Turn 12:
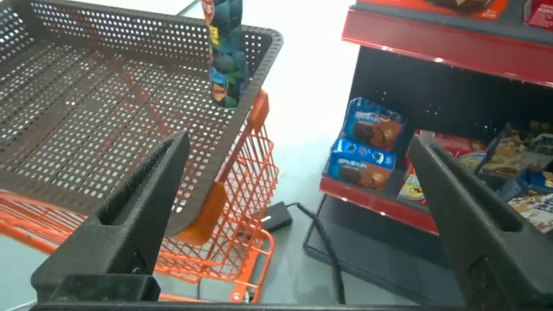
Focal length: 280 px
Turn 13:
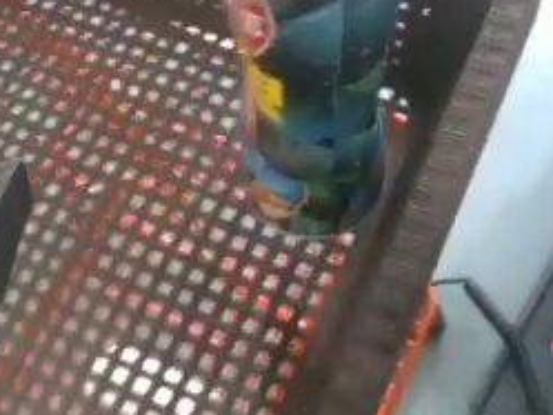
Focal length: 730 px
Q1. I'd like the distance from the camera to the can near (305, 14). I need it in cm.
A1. 17.5 centimetres

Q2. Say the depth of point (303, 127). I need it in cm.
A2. 22.6 centimetres

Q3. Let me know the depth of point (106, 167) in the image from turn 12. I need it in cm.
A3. 38.1 centimetres

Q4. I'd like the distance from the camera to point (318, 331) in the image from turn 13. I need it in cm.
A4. 31.9 centimetres

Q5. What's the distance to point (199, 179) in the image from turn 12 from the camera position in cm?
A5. 28.6 centimetres

